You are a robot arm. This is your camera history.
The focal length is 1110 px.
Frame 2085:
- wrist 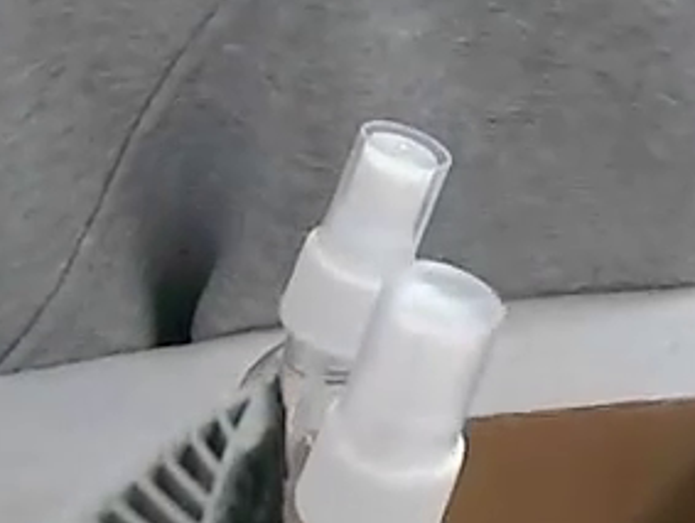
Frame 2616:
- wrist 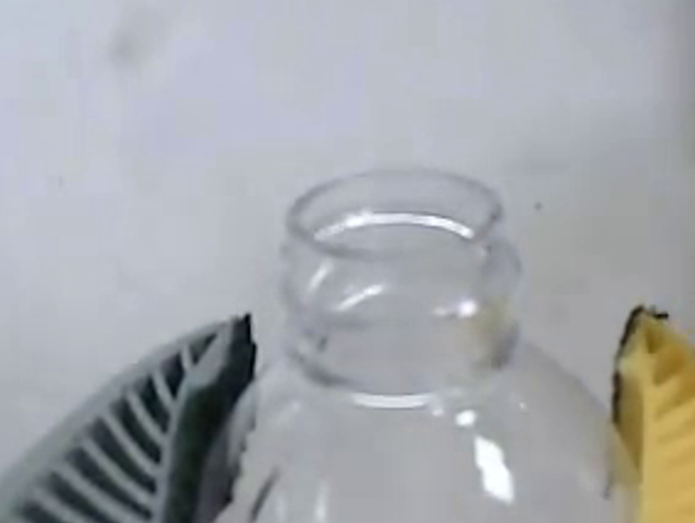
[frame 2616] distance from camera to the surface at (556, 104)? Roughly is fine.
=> That's 10 in.
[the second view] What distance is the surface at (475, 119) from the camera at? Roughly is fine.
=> I'd say 10 in.
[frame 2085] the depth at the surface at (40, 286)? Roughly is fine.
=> The surface at (40, 286) sits about 15 in away.
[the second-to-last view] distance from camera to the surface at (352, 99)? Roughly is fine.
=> The camera is 14 in from the surface at (352, 99).
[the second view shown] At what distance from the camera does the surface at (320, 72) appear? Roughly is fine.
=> It's roughly 10 in from the lens.
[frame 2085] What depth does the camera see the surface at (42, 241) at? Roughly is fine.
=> Maybe 15 in.
